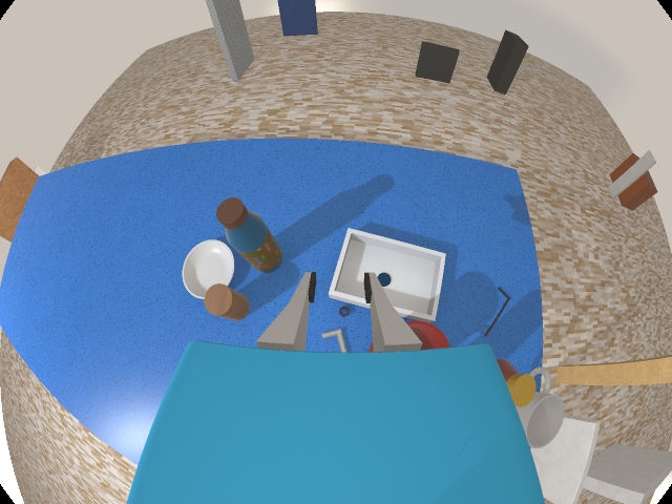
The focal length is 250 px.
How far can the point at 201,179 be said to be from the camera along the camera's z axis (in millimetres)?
426

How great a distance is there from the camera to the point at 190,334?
326mm

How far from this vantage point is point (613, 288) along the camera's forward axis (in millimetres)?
1143

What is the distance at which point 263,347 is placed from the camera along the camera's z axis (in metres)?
0.075

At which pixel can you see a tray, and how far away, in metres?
(399, 264), 0.354 metres

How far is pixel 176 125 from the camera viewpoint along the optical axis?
178.8cm

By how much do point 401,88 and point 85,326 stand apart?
95.29 inches

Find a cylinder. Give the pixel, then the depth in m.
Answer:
[226,302], 0.282 m

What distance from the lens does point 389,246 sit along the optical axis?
35.1cm

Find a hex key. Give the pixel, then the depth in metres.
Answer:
(338, 336), 0.318 metres

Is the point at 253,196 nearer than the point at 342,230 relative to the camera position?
No

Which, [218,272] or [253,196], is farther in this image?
[253,196]

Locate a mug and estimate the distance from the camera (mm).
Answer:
(543, 415), 229 mm

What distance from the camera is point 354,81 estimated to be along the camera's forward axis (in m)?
1.871

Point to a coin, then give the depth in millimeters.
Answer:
(384, 279), 344 millimeters

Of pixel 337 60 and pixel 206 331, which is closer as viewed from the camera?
pixel 206 331

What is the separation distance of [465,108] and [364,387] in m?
2.386

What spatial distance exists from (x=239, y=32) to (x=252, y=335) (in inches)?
107.43

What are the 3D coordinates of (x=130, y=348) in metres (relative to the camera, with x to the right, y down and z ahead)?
(-0.353, 0.165, 0.314)

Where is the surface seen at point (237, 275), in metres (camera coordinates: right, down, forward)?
(-0.146, 0.035, 0.357)

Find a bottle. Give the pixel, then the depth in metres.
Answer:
[249, 235], 0.256 metres

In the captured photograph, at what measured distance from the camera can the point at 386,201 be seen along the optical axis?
39.4 cm

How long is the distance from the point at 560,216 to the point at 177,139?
3.110m
